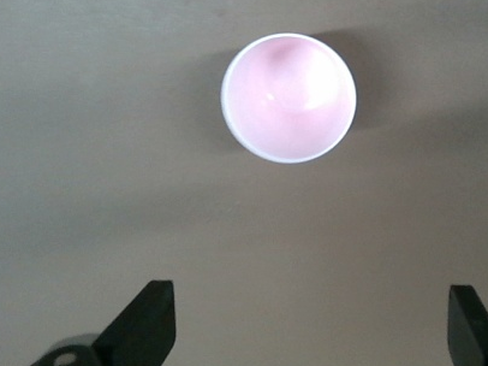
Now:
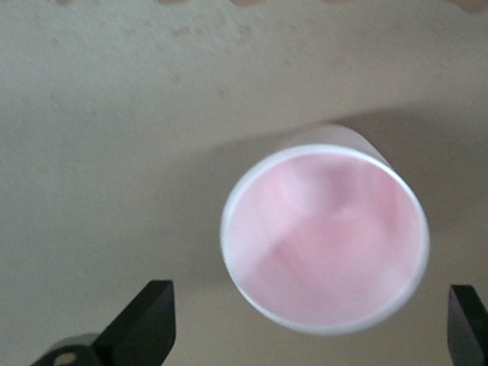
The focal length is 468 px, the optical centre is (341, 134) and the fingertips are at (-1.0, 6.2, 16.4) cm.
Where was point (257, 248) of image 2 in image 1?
[245, 114]
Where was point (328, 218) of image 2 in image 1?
[296, 109]
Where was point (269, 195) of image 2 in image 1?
[254, 81]
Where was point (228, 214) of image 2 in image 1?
[226, 84]
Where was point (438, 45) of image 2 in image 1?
out of view
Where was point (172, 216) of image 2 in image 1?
[181, 107]
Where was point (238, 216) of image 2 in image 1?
[233, 87]
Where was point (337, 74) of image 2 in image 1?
[304, 3]
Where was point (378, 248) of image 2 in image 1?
[326, 121]
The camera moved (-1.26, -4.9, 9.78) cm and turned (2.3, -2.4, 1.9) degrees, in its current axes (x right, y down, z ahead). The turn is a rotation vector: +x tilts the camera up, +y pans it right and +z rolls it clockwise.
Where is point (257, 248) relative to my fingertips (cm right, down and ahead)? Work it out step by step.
Match in image 1: (245, 114)
Lens distortion: small
Without the rotation = (245, 114) rotated by (-2.3, 2.4, -1.9) degrees = (265, 136)
Parallax in y = 136 - 248 = -112 px
Pixels from centre = 136 - 134 = 2 px
Depth = (focal length · move down - pixels from centre · move ahead) / parallax = (468 · (-4.9) - 2 · 9.78) / (-112) = (-2293.2 - 19.56) / (-112) = -2312.76 / (-112) = 20.6 cm
Right of the camera = (x - centre x) · depth / focal length = (257 - 341) · 20.6 / 468 = -3.7 cm
Down from the camera = (y - centre y) · depth / focal length = (248 - 134) · 20.6 / 468 = 5.0 cm
Offset = (right, down, depth) - fingertips = (-3.7, 5.0, 20.6) - (-1.0, 6.2, 16.4) = (-2.7, -1.2, 4.2) cm
Is that point where the fingertips would close? no
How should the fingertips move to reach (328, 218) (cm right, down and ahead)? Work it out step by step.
Match in image 1: (296, 109)
Lens distortion: small
Without the rotation = (296, 109) rotated by (-2.3, 2.4, -1.9) degrees = (315, 129)
Parallax in y = 129 - 218 = -89 px
Pixels from centre = 129 - 134 = -5 px
Depth = (focal length · move down - pixels from centre · move ahead) / parallax = (468 · (-4.9) - (-5) · 9.78) / (-89) = (-2293.2 - (-48.9)) / (-89) = -2244.3 / (-89) = 25.2 cm
Right of the camera = (x - centre x) · depth / focal length = (328 - 341) · 25.2 / 468 = -0.7 cm
Down from the camera = (y - centre y) · depth / focal length = (218 - 134) · 25.2 / 468 = 4.5 cm
Offset = (right, down, depth) - fingertips = (-0.7, 4.5, 25.2) - (-1.0, 6.2, 16.4) = (0.3, -1.7, 8.8) cm
Is that point where the fingertips would close? no
